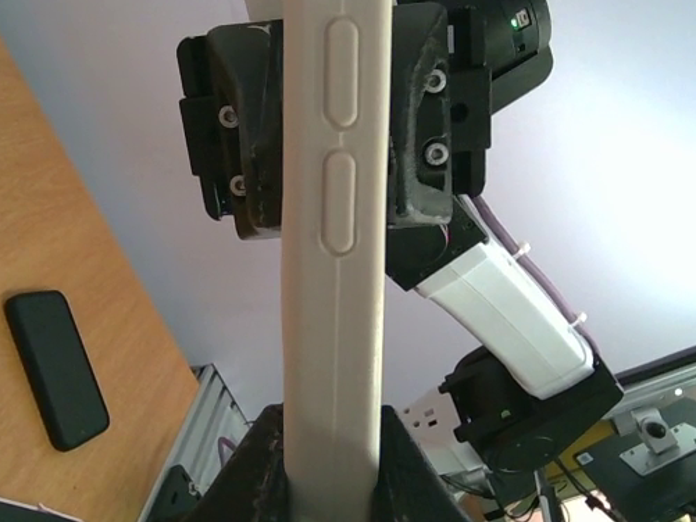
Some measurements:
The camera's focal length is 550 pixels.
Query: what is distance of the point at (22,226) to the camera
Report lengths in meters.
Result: 0.54
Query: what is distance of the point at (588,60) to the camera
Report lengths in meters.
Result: 0.69
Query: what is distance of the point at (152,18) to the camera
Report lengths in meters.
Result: 0.66
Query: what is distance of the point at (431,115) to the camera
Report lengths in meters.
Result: 0.16
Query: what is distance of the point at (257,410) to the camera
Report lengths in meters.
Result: 0.87
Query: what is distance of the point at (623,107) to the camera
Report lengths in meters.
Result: 0.71
